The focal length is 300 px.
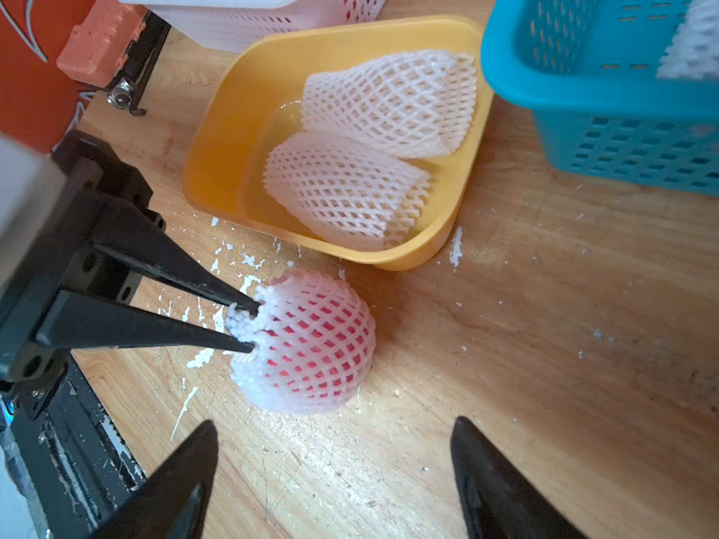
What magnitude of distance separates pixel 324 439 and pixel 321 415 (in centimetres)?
1.5

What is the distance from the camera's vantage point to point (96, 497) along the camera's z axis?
0.28 m

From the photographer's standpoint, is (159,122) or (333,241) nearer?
(333,241)

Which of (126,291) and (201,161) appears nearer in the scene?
(126,291)

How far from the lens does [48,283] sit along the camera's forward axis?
0.10m

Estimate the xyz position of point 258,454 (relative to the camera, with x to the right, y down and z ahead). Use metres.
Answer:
(-0.081, 0.136, 0.236)

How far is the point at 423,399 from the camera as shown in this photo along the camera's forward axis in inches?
8.14

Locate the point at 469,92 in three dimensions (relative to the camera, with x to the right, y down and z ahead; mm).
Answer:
(71, -108, 202)

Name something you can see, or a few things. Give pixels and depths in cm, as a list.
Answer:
- yellow tray (235,140): 29.8 cm

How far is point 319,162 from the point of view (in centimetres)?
22.5

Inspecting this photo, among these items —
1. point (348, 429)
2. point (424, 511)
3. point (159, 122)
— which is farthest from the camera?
point (159, 122)

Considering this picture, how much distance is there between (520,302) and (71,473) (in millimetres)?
461

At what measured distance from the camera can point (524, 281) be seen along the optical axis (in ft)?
0.67

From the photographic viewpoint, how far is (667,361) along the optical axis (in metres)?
0.17

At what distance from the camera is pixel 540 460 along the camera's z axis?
7.04 inches

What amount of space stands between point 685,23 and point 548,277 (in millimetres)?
127

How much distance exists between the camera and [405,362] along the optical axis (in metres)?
0.22

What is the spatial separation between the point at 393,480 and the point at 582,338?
0.14 meters
